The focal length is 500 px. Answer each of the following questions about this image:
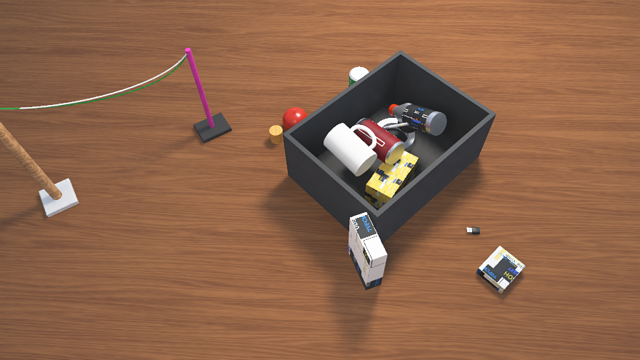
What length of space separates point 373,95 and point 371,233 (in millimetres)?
454

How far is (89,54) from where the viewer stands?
154.7cm

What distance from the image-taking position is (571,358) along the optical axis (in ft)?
3.333

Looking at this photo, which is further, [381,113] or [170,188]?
[381,113]

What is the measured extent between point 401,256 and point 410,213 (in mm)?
103

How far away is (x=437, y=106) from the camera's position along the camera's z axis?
4.225 feet

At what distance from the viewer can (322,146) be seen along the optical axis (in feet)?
4.227

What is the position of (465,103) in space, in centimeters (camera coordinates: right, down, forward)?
(35.1, -18.6, 120.0)

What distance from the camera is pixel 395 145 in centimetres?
114.6

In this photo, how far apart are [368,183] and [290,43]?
0.618m

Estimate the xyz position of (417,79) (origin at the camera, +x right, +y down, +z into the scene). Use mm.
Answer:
(252, -259, 1284)

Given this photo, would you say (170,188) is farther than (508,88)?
No

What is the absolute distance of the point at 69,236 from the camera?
1197 mm

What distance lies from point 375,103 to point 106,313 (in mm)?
838

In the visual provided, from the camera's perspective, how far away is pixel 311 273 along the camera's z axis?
1.130 meters

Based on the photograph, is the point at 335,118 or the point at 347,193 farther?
the point at 335,118

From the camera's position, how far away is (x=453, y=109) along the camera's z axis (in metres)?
1.246
